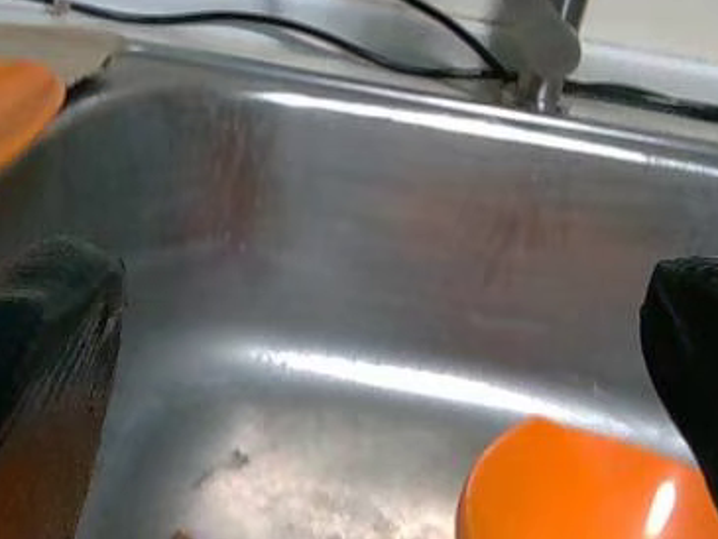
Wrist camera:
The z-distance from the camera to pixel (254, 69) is 0.425 meters.
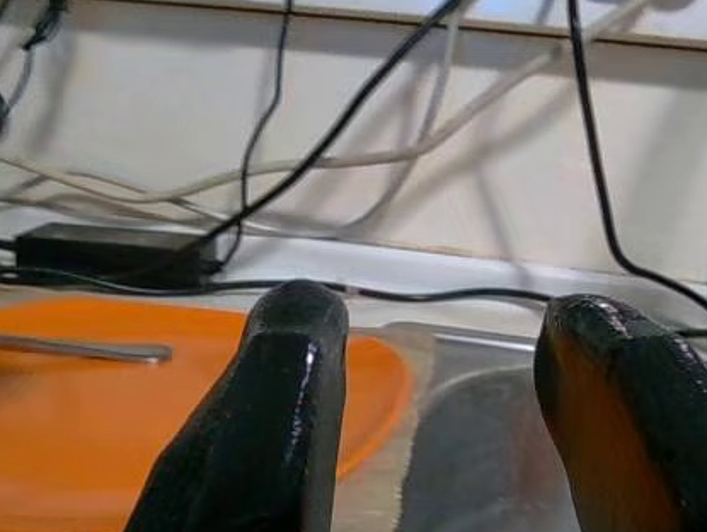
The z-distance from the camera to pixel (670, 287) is 0.449 meters.
